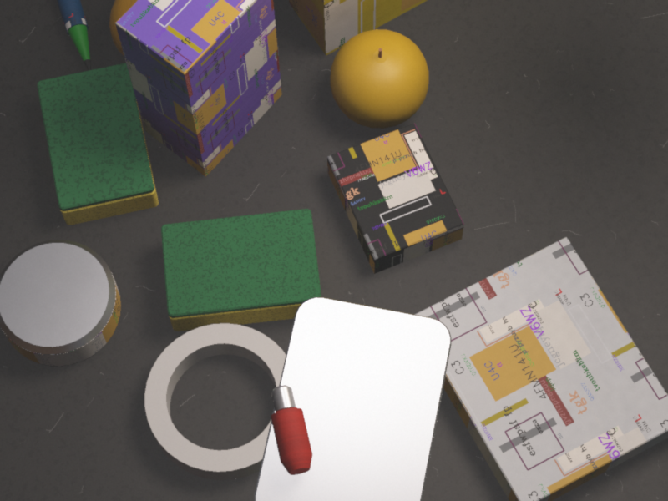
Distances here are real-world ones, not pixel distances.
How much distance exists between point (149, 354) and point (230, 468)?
4.36 inches

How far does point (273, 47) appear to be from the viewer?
112.7cm

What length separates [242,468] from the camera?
3.512 ft

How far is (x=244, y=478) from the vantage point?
109.1 cm

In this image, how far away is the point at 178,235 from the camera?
3.676ft

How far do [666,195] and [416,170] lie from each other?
186 millimetres

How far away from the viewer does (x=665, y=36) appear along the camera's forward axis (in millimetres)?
1216

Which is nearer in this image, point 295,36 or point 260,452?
point 260,452

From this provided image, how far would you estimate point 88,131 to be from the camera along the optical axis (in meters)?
1.156

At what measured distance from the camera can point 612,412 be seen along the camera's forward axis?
1.074 meters

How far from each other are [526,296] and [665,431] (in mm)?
132

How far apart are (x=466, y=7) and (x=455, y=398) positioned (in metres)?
0.319

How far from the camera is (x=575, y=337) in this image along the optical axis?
3.589ft

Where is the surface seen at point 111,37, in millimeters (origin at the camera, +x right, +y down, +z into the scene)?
(-170, -163, 1221)

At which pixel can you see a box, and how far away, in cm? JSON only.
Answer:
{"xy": [201, 72], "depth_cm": 105.0}

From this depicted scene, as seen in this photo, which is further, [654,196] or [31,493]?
[654,196]

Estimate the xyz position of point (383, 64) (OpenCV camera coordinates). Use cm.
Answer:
(3.5, -13.2, 113.4)
